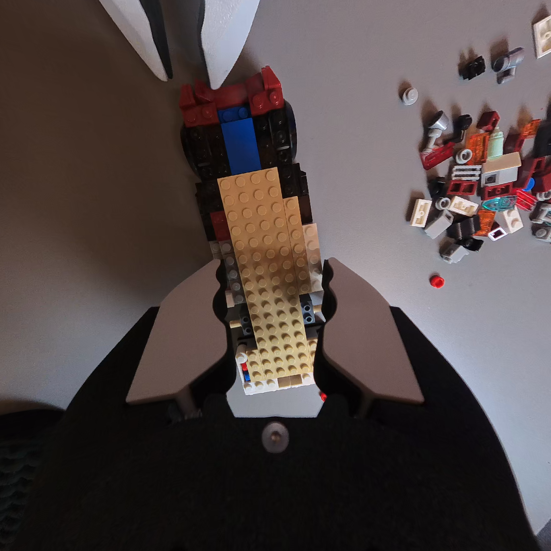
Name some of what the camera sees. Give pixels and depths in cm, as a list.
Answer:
- small red stud (437, 281): 16.0 cm

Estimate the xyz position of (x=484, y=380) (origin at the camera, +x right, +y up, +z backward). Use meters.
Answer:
(0.167, -0.084, -0.185)

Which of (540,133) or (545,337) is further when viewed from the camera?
(545,337)

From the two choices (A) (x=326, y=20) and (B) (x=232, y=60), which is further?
(A) (x=326, y=20)

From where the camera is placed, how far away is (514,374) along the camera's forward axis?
0.184m

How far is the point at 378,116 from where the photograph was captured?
0.430 feet

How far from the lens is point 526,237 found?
15.3cm

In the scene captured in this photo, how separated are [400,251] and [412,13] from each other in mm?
124

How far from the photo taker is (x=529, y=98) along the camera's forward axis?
0.130 metres

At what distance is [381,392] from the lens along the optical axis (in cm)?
6.2

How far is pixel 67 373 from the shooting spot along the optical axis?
0.568ft

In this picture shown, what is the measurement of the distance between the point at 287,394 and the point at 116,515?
0.159 meters

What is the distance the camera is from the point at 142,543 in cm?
3.7

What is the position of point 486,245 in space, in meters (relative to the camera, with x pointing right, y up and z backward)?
(0.141, 0.020, -0.154)

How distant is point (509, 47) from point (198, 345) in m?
0.214

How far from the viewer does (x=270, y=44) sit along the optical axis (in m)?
0.121

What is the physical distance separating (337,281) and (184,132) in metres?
0.104
